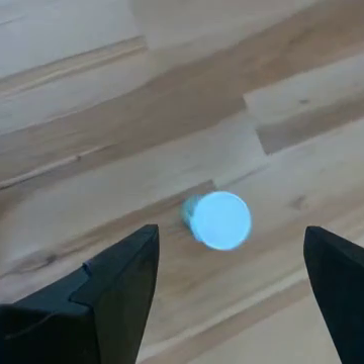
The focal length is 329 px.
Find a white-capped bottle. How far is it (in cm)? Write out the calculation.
Pixel: (216, 220)
Edges: (216, 191), (216, 249)
Span in pixels = 249 - 191 = 58 px
Physical span ~ 2.6 cm
Distance from the camera = focal length * physical span / span in pixels = 329 * 2.6 / 58 = 14.7 cm
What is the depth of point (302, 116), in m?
0.225
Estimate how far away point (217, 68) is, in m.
0.211
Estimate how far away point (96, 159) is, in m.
0.195
